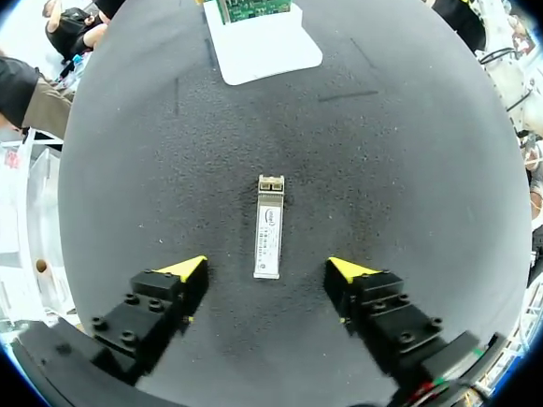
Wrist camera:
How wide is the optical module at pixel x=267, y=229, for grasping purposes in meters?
Best guess: 0.013 meters.
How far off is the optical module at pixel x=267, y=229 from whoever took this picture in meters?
0.102 meters from the camera.
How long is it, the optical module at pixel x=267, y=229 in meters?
0.055 meters, roughly.
